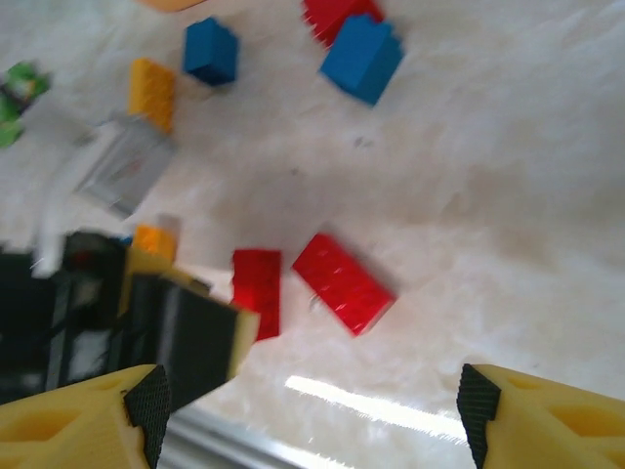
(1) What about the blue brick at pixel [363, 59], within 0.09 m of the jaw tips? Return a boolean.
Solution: False
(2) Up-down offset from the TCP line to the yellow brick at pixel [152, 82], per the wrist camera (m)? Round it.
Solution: 0.05 m up
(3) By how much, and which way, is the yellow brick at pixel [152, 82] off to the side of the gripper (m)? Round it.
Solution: 0.14 m to the left
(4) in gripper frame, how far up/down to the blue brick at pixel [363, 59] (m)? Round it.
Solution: 0.07 m up
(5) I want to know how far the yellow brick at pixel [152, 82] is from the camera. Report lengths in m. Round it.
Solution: About 0.34 m
